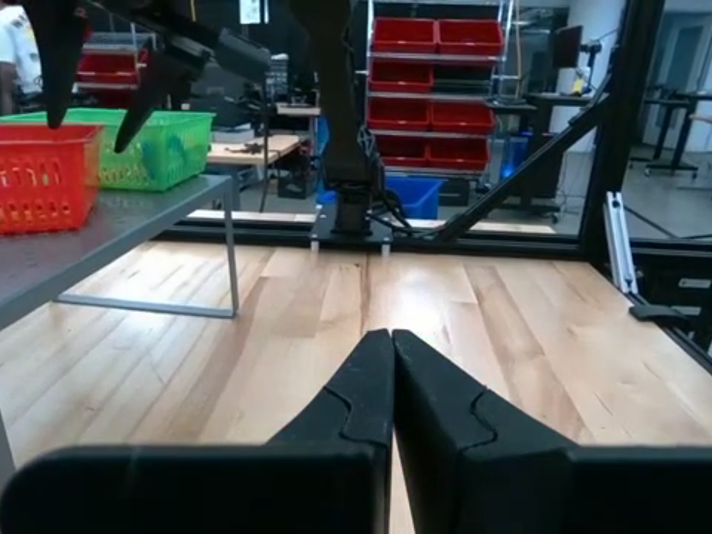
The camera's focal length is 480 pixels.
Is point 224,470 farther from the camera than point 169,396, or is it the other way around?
Point 169,396.

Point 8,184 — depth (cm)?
28.2 cm.

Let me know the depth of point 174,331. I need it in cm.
49.5 cm.

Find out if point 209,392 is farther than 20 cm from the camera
Yes.

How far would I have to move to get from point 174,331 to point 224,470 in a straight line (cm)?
49.7 cm.

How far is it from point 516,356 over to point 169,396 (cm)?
32.4 cm.

